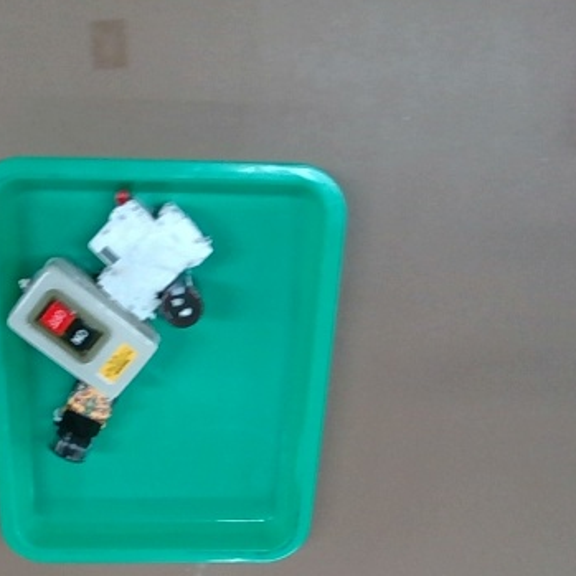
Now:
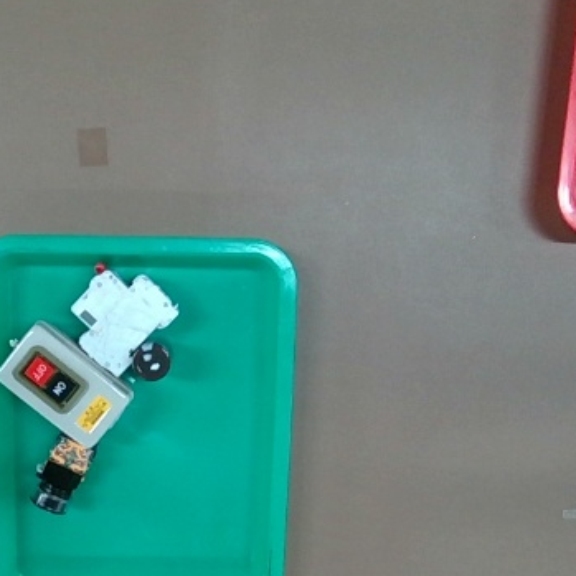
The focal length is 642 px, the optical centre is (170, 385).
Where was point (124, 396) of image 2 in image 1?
[150, 343]
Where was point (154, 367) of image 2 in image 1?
[184, 312]
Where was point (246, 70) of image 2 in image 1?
out of view
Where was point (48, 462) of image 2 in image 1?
[66, 410]
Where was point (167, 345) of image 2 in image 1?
[197, 284]
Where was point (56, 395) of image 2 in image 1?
[77, 343]
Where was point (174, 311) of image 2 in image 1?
[206, 248]
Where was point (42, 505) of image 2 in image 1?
[60, 453]
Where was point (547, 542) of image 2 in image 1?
[575, 479]
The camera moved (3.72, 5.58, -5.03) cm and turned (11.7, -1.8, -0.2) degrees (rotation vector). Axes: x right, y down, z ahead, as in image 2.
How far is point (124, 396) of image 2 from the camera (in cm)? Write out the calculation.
Match in image 1: (150, 343)
Lens distortion: small
Corrected for the turn = (150, 343) rotated by (-11.7, 1.8, 0.2) degrees = (170, 475)
Shift in y = 475 - 396 = 79 px
Pixels from centre = 475 - 385 = 90 px
Depth = (focal length * move down - pixels from centre * move ahead) / shift = (642 * 5.58 - 90 * (-5.03)) / 79 = (3582.36 - (-452.7)) / 79 = 4035.06 / 79 = 51.1 cm
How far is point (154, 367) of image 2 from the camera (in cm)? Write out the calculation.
Match in image 1: (184, 312)
Lens distortion: small
Corrected for the turn = (184, 312) rotated by (-11.7, 1.8, 0.2) degrees = (204, 444)
Shift in y = 444 - 367 = 77 px
Pixels from centre = 444 - 385 = 59 px
Depth = (focal length * move down - pixels from centre * move ahead) / shift = (642 * 5.58 - 59 * (-5.03)) / 77 = (3582.36 - (-296.77)) / 77 = 3879.13 / 77 = 50.4 cm
